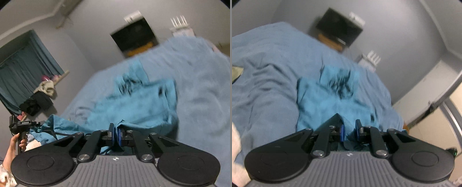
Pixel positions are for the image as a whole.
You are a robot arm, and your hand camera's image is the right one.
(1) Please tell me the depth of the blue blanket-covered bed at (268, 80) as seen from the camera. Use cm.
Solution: 35.8 cm.
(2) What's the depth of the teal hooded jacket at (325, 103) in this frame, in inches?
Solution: I'd say 23.3 in.
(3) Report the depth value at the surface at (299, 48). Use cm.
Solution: Around 76.4 cm.
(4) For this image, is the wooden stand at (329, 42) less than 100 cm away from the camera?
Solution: No
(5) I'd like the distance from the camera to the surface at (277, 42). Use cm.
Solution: It's 59.8 cm away.
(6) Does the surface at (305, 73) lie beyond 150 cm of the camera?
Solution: No
